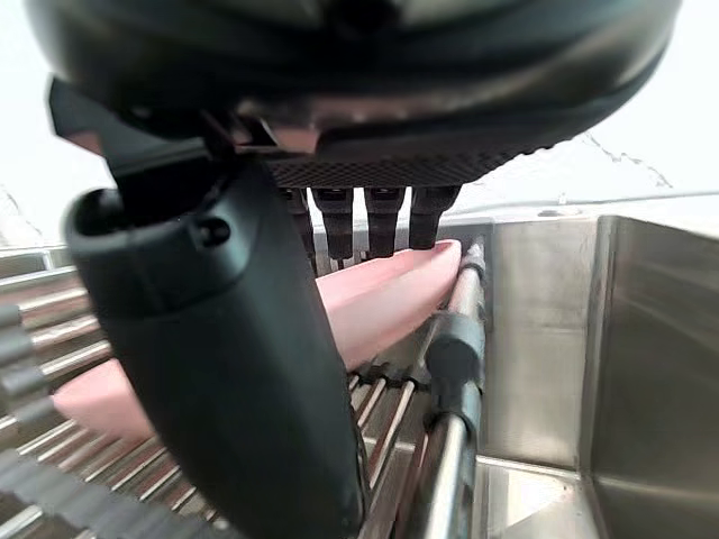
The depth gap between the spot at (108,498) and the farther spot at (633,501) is 0.07m.
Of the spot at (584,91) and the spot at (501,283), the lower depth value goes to the spot at (584,91).
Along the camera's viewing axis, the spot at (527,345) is 0.24m out.
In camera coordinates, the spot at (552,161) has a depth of 0.35m.
